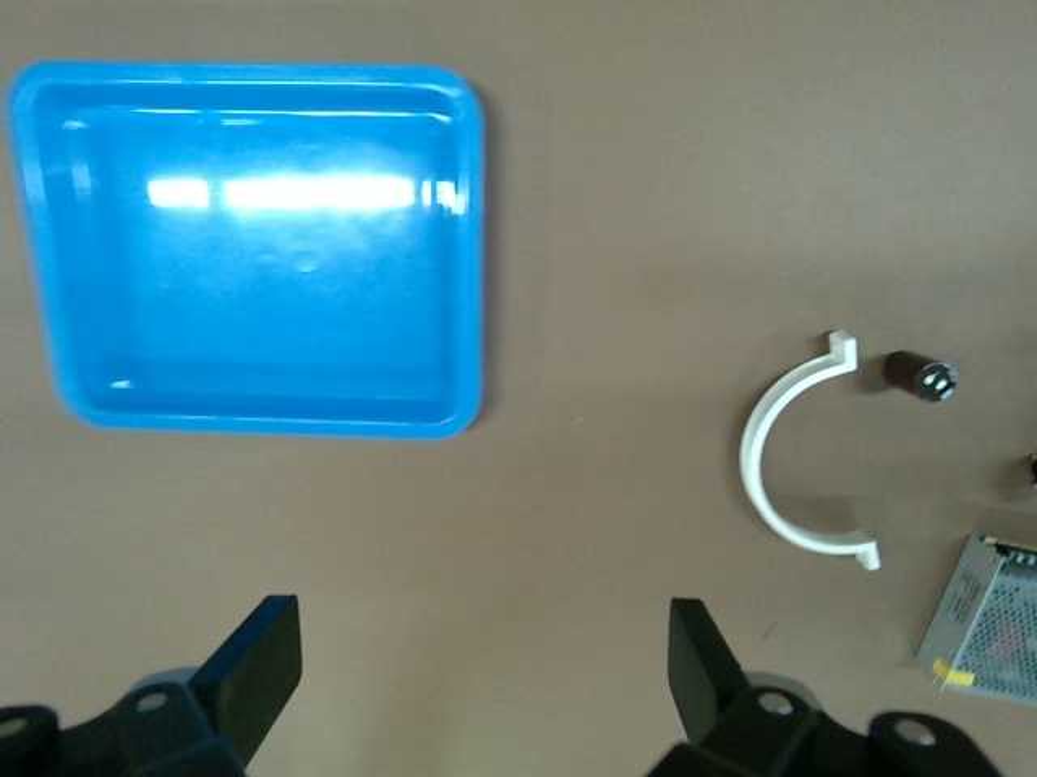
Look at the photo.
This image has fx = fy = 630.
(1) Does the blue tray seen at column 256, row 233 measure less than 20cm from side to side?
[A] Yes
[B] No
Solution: B
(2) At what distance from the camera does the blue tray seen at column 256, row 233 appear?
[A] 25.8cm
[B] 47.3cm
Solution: B
